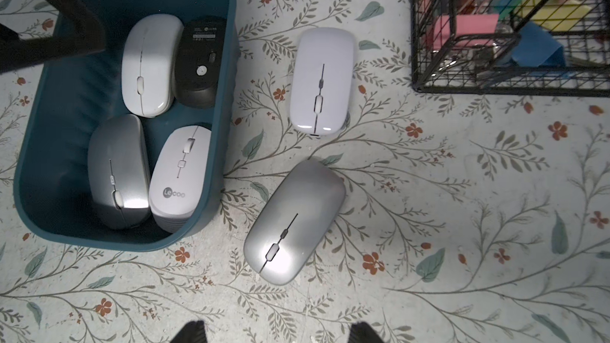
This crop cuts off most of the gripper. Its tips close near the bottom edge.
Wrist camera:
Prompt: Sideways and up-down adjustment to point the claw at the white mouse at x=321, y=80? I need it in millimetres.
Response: 36 millimeters right, 70 millimeters up

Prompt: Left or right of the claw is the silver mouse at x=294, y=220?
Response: Right

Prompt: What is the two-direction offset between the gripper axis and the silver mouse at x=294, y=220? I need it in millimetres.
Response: 10 millimeters right, 30 millimeters down

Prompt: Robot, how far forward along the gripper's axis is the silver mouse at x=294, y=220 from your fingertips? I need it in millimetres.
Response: Approximately 123 millimeters

